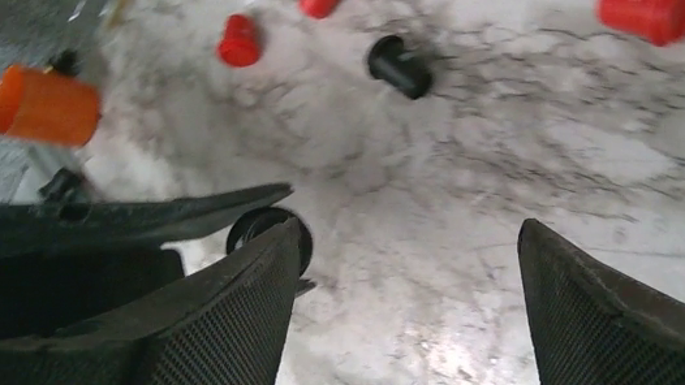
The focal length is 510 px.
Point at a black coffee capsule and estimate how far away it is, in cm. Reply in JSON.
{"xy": [397, 66], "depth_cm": 35.0}
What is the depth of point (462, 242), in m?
0.335
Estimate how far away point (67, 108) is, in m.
0.592
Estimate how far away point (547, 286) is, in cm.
11.7
